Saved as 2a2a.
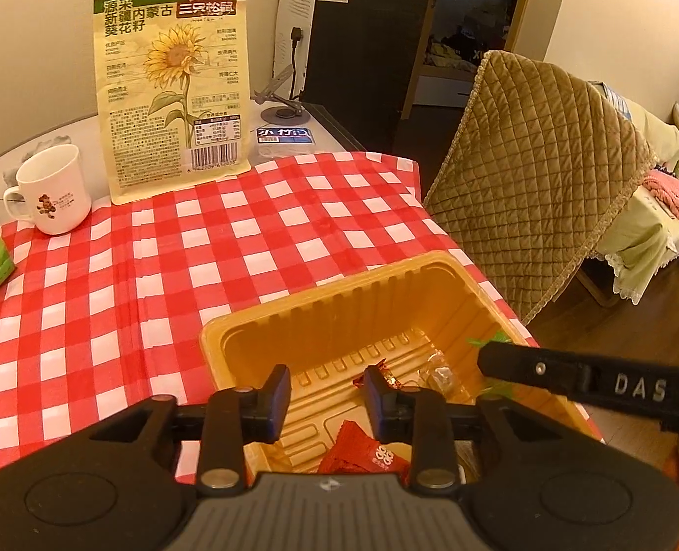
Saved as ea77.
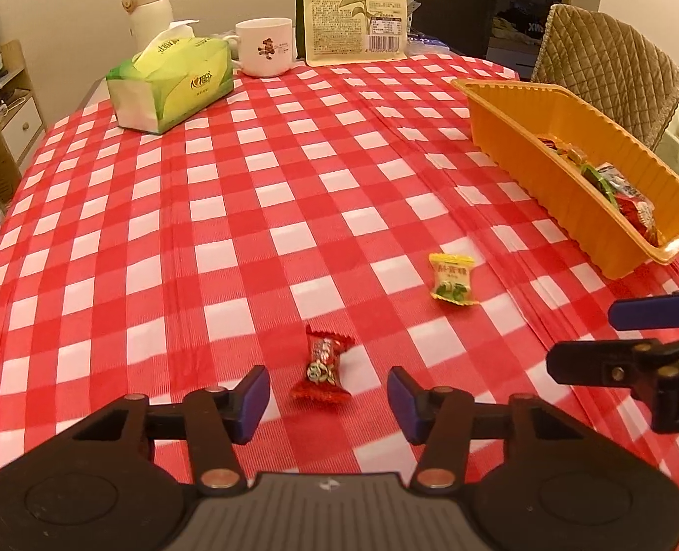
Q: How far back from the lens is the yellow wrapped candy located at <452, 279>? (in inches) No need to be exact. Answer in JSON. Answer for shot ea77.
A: {"estimate_in": 9}
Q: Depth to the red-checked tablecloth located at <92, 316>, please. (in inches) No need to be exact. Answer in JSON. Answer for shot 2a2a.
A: {"estimate_in": 11}
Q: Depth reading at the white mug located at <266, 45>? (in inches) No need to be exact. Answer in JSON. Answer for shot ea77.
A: {"estimate_in": 17}
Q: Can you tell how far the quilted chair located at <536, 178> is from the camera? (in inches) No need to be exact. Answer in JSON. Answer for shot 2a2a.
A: {"estimate_in": 26}
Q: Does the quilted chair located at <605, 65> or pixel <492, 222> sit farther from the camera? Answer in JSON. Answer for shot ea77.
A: {"estimate": "quilted chair located at <605, 65>"}
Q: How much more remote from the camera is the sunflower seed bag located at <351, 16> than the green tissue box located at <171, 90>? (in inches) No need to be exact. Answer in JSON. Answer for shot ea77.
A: {"estimate_in": 6}
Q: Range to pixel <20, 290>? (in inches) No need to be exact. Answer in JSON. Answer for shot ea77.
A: {"estimate_in": 9}
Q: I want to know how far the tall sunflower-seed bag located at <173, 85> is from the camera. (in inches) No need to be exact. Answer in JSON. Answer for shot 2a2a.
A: {"estimate_in": 14}
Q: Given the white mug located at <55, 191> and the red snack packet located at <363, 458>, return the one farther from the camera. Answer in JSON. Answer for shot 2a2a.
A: {"estimate": "white mug"}
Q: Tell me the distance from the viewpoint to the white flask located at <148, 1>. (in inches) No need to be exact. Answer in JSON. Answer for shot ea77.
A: {"estimate_in": 14}
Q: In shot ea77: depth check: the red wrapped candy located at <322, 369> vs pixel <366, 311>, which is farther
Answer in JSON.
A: {"estimate": "pixel <366, 311>"}
